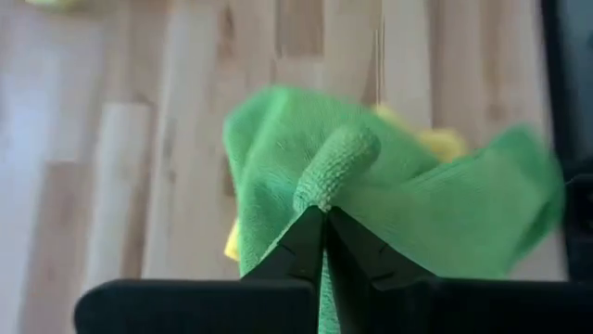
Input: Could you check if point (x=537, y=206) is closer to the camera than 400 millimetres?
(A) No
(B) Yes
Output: (B)
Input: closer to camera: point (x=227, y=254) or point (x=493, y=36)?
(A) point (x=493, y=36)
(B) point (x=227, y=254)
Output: (B)
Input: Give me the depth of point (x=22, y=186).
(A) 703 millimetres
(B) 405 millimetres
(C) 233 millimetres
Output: (C)
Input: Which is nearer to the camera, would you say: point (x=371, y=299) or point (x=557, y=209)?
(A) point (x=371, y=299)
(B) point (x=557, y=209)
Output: (A)
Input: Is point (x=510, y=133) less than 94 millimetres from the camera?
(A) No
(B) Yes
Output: (A)
